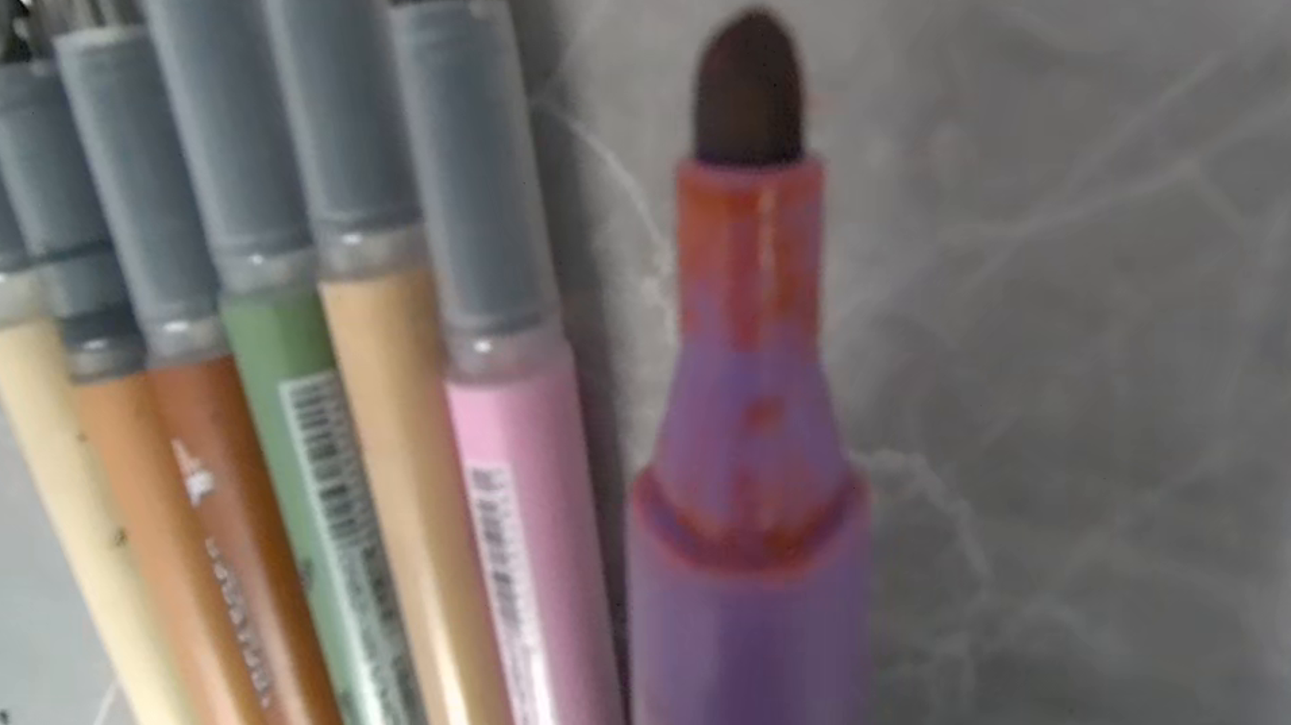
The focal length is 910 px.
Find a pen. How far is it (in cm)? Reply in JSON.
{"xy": [509, 378], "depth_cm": 8.2}
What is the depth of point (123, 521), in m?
0.10
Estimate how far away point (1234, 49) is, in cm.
6.8
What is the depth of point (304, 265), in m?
0.09
